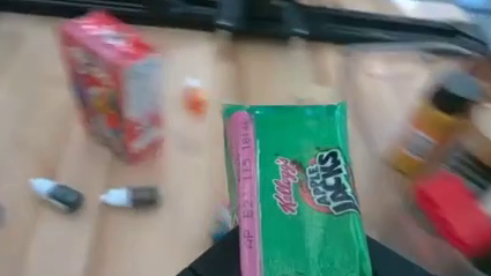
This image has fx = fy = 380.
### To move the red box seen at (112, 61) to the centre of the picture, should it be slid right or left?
Right.

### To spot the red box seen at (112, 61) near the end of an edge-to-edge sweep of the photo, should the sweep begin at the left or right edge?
Right.

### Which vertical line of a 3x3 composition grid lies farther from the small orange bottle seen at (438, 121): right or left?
Left.

